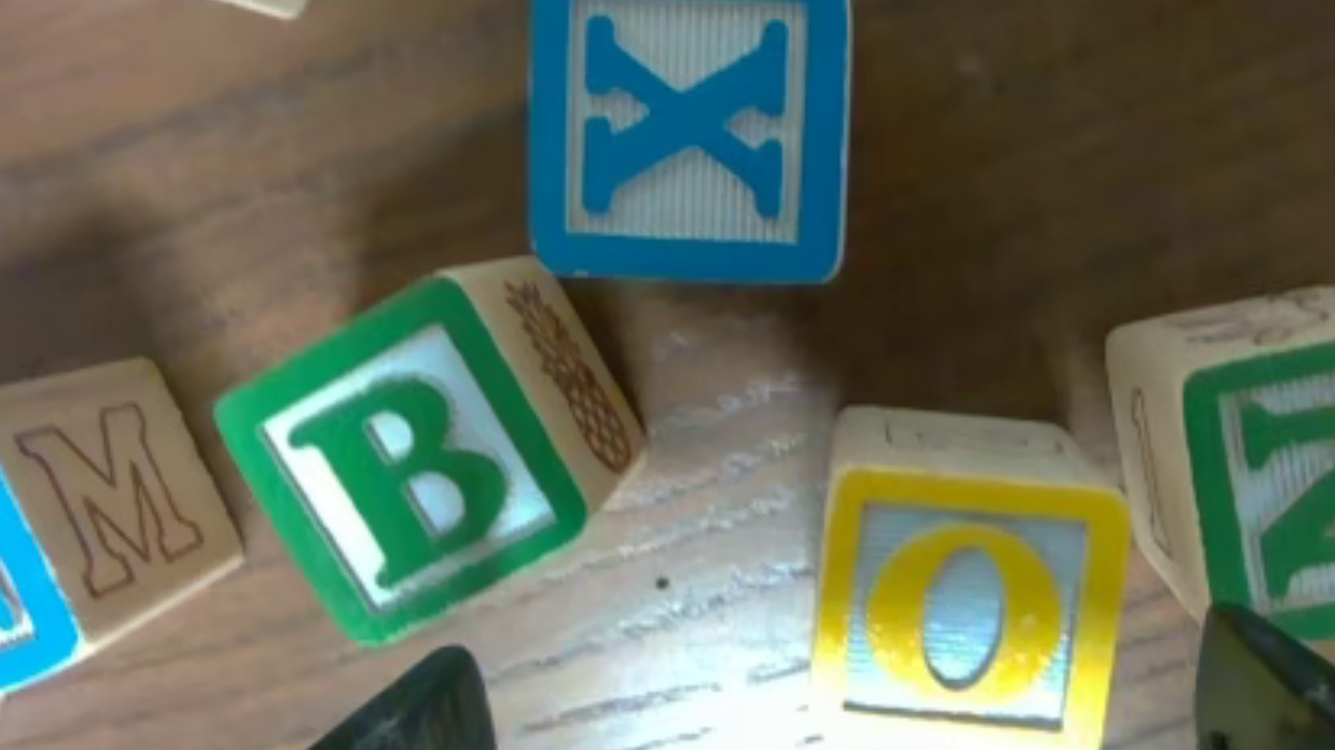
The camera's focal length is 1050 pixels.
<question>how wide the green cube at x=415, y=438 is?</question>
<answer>About 3.8 cm, judging by the image.</answer>
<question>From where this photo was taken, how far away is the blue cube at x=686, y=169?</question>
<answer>It's roughly 10.0 cm from the lens.</answer>
